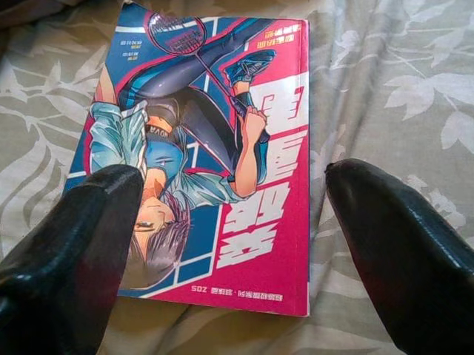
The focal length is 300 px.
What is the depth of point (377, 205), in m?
0.074
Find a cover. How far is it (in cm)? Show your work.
Pixel: (200, 105)
Endpoints: (78, 145), (308, 168)
Apparent size = sqrt((308 - 78)**2 + (168 - 145)**2) = 231 px
Physical size ~ 13.0 cm
Depth = focal length * physical size / apparent size = 300 * 13.0 / 231 = 16.9 cm
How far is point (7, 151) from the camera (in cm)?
18.3
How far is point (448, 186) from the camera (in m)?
0.158
